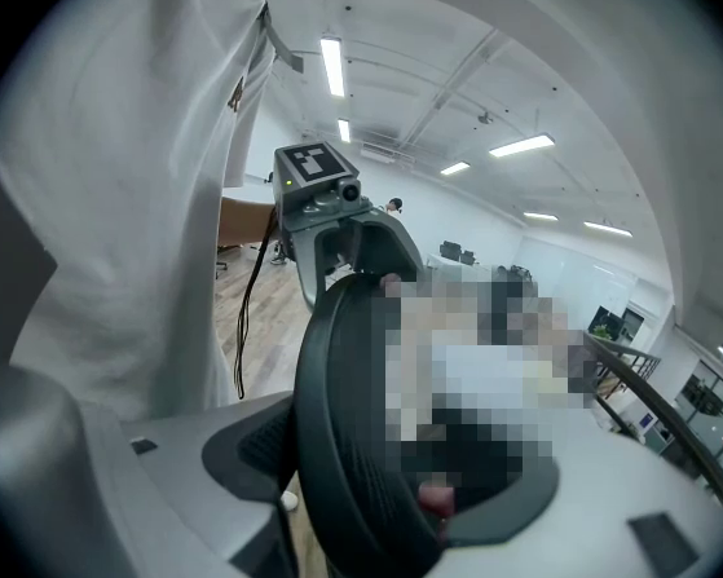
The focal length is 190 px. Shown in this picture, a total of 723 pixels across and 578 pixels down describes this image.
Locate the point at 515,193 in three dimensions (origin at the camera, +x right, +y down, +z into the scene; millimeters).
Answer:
(5264, -3440, 5315)

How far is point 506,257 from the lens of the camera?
235.89 inches

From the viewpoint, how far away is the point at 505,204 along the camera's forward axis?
548.7 centimetres

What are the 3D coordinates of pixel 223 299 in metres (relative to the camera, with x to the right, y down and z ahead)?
(-1.781, 0.113, 2.256)

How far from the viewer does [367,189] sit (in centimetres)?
570.2

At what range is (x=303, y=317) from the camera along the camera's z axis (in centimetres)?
235.9

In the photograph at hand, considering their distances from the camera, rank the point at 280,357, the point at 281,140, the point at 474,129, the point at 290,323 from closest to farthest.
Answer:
1. the point at 280,357
2. the point at 290,323
3. the point at 474,129
4. the point at 281,140

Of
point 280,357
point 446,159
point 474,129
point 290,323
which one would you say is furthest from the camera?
point 446,159

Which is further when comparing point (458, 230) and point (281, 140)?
point (458, 230)

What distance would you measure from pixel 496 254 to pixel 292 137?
296.23 inches

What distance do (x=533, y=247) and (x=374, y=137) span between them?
6.41m

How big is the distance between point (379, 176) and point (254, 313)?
5359 mm

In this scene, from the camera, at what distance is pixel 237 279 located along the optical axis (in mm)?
2824

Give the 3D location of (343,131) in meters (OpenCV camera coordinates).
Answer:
(-0.480, -3.734, 3.976)

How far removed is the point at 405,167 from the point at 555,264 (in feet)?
18.54

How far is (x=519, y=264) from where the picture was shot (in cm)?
583.0

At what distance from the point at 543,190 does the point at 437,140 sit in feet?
12.03

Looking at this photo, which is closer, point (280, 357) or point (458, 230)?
point (280, 357)

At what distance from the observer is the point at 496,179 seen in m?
5.23

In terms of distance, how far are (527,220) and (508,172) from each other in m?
2.23

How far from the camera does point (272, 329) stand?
2.00 meters

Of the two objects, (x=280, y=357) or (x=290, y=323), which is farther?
(x=290, y=323)

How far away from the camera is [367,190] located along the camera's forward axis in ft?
18.74
